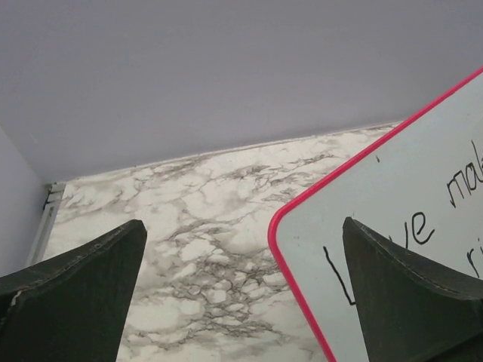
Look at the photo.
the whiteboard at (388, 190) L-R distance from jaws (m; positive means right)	+0.136
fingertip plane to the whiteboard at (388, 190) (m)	0.120
